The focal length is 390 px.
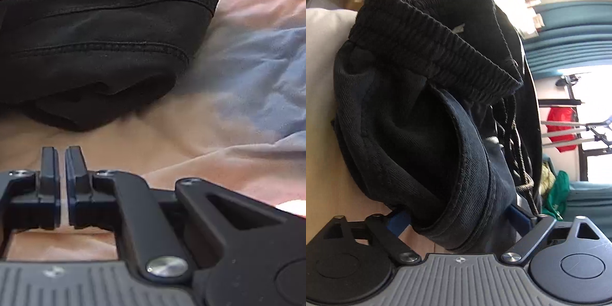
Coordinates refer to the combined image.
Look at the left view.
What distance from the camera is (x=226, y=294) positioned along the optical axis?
0.190 feet

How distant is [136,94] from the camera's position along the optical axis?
0.334 metres

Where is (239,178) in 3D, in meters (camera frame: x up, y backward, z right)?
(-0.020, -0.271, 0.061)

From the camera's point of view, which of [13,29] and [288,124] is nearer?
[288,124]

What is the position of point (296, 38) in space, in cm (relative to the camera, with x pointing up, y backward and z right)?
(10.4, -35.9, 14.8)

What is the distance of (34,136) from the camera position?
0.337 metres

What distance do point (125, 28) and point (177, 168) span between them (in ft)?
0.463

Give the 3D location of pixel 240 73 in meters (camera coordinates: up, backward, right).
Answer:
(0.069, -0.345, 0.081)

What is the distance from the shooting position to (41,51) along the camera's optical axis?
0.327m

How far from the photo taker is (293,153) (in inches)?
10.79

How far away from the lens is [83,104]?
326mm

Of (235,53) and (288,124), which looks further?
(235,53)

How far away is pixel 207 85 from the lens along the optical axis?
1.133ft

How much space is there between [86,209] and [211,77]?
275 millimetres

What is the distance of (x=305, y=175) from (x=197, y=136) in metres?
0.093

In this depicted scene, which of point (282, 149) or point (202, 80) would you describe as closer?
point (282, 149)

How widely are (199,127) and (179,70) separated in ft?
0.191

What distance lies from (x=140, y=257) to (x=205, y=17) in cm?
35.2

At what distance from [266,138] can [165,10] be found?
16.6 cm

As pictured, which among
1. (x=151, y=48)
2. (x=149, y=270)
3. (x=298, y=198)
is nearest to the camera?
(x=149, y=270)

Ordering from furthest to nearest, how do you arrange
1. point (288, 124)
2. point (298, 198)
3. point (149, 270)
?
1. point (288, 124)
2. point (298, 198)
3. point (149, 270)

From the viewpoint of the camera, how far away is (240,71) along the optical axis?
34.7 centimetres

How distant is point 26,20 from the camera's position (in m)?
0.337
